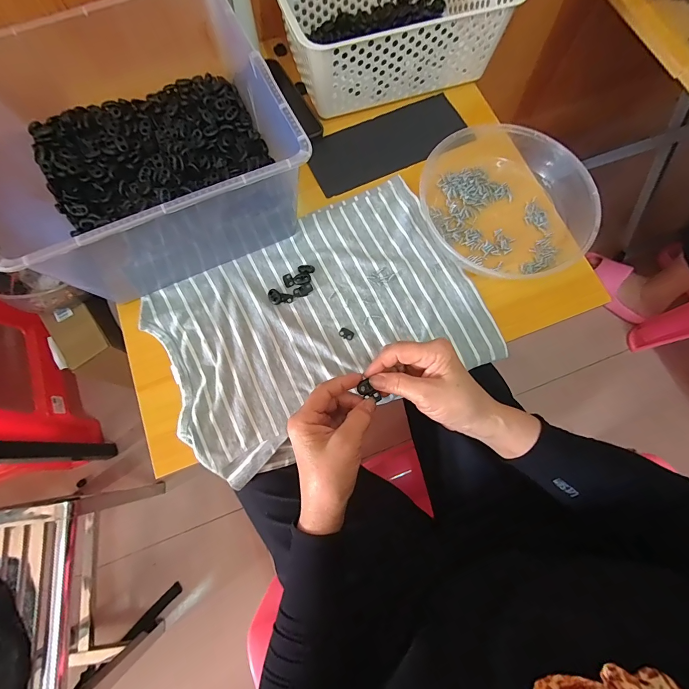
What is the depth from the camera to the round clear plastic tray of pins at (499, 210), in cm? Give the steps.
Edges: (419, 201), (600, 201)
Real size parallel to the image plane ~ 24.2 cm
Apparent size = 600 - 419 = 181 px
Focal length ~ 360 px
Depth = focal length * real size / apparent size = 360 * 24.2 / 181 = 48.1 cm
